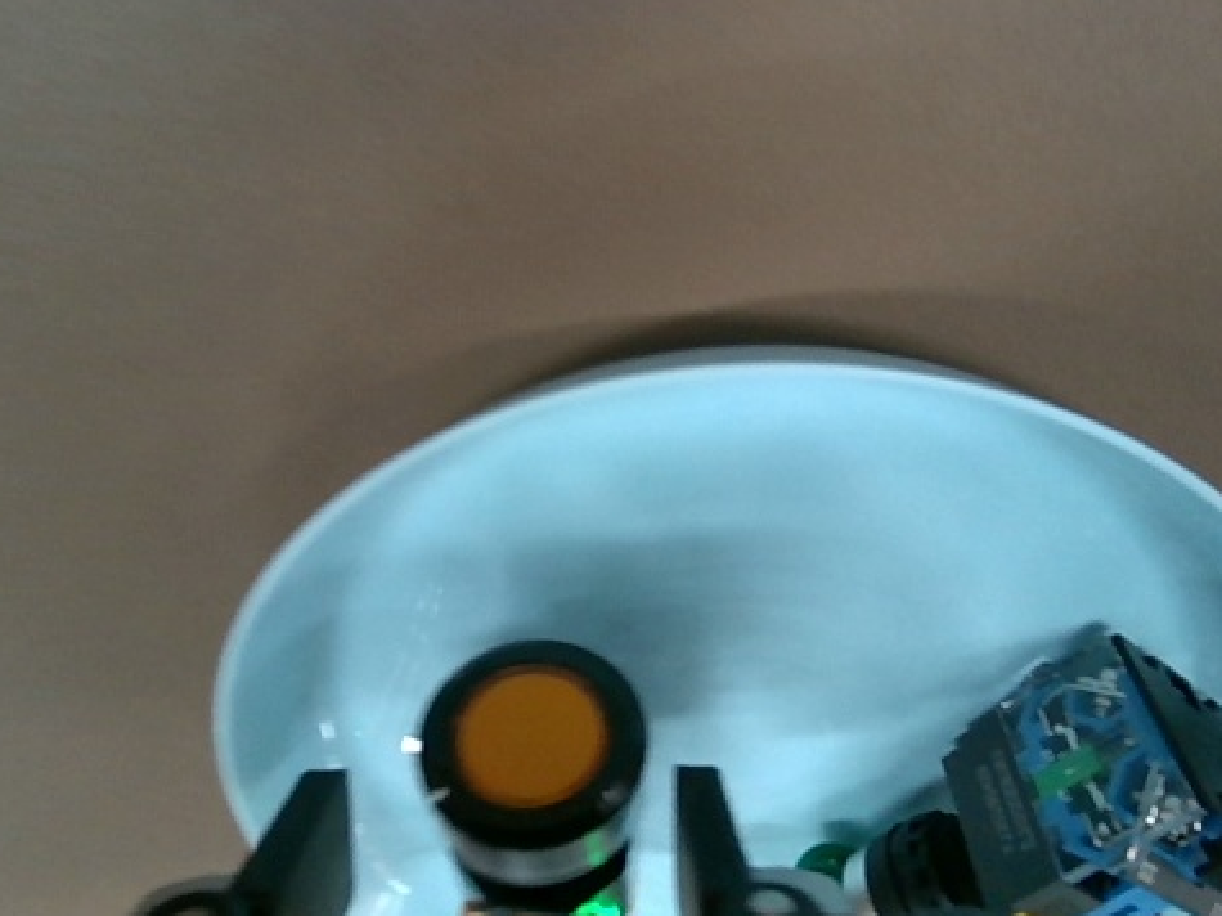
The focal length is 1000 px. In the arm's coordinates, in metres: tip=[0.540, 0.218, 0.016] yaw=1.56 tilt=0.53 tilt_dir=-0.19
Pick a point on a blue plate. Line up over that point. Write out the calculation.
Blue plate: at (775, 508)
Going straight down, the gripper lands at: (514, 817)
Gap right in the picture ≈ 0.040 m
Gap up in the picture ≈ 0.047 m
Picture right, in the arm's axes = (cos(yaw), sin(yaw)) = (cos(1.56), sin(1.56)) = (0.011, 1.000)
Picture up, in the arm's axes = (-sin(yaw), cos(yaw)) = (-1.000, 0.011)
Move = gap right × picture right + gap up × picture up = 0.040 × (0.011, 1.000) + 0.047 × (-1.000, 0.011) = (-0.047, 0.041) m
Goal = tip + move = (0.540, 0.218) + (-0.047, 0.041) = (0.493, 0.259) m
Distance to move = √((-0.047)² + 0.041²) = 0.062 m
Lined up before moving (within 0.02 m)? 0.062 ≥ 0.02, so no
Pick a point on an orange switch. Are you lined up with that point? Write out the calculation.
Orange switch: at (531, 752)
Going straight down, the gripper lands at: (514, 817)
Gap right in the picture ≈ 0.005 m
Gap up in the picture ≈ 0.022 m
Picture right, in the arm's axes = (cos(yaw), sin(yaw)) = (cos(1.56), sin(1.56)) = (0.011, 1.000)
Picture up, in the arm's axes = (-sin(yaw), cos(yaw)) = (-1.000, 0.011)
Move = gap right × picture right + gap up × picture up = 0.005 × (0.011, 1.000) + 0.022 × (-1.000, 0.011) = (-0.022, 0.005) m
Goal = tip + move = (0.540, 0.218) + (-0.022, 0.005) = (0.518, 0.223) m
Distance to move = √((-0.022)² + 0.005²) = 0.023 m
Lined up (within 0.02 m)? 0.023 ≥ 0.02, so no
